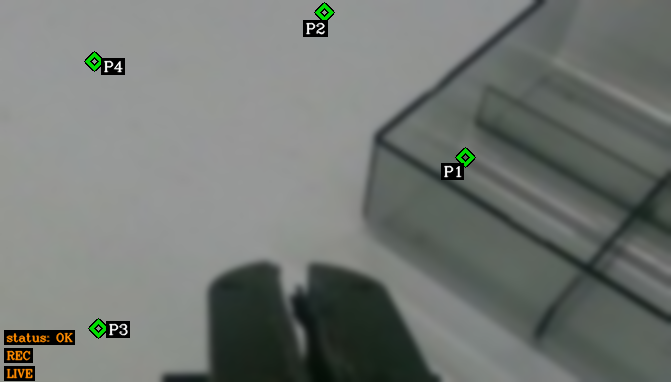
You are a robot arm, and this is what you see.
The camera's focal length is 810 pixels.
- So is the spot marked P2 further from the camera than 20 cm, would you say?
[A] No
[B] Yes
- [B]
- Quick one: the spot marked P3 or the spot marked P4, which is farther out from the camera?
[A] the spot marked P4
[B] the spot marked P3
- [A]
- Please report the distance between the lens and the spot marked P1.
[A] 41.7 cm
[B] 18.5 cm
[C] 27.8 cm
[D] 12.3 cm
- [C]
